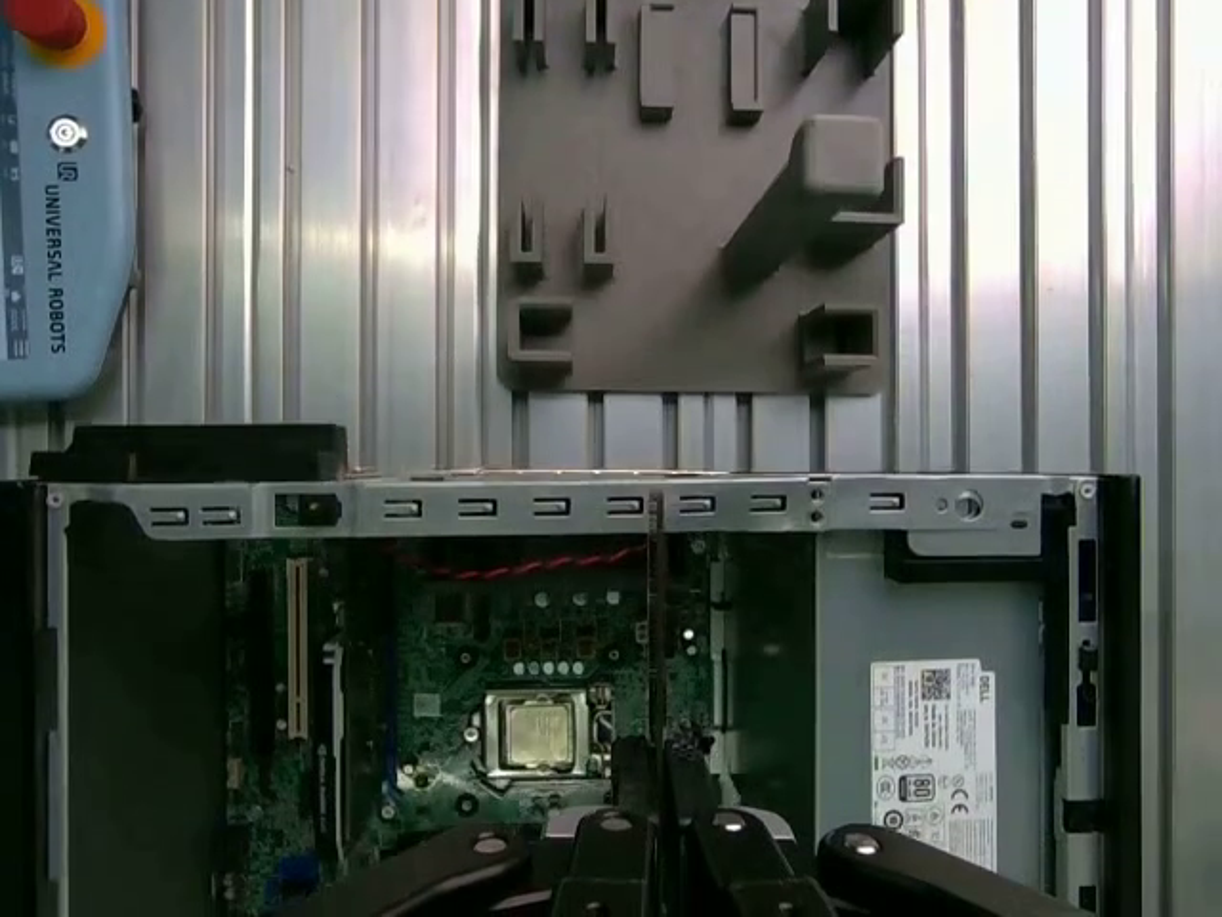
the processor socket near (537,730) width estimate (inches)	2
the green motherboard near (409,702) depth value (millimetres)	379
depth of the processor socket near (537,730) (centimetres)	38
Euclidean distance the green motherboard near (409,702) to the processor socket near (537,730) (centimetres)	7
